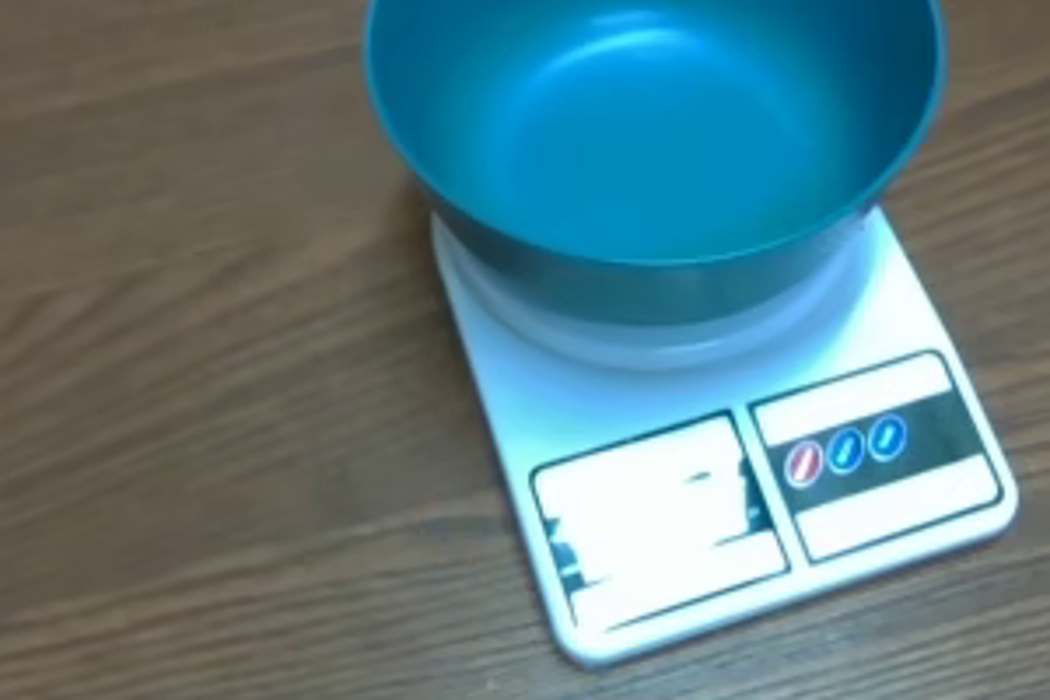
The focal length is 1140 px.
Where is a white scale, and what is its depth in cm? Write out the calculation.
Pixel: (754, 456)
Edges: (498, 452), (933, 309)
Size in pixels = sqrt((933 - 498)**2 + (452 - 309)**2) = 458 px
Actual size ~ 15.1 cm
Depth = focal length * actual size / size in pixels = 1140 * 15.1 / 458 = 37.6 cm
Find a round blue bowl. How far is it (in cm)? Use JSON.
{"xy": [659, 22], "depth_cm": 40.2}
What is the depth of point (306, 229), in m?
0.420
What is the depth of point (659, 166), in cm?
38.1
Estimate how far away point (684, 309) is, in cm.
32.5
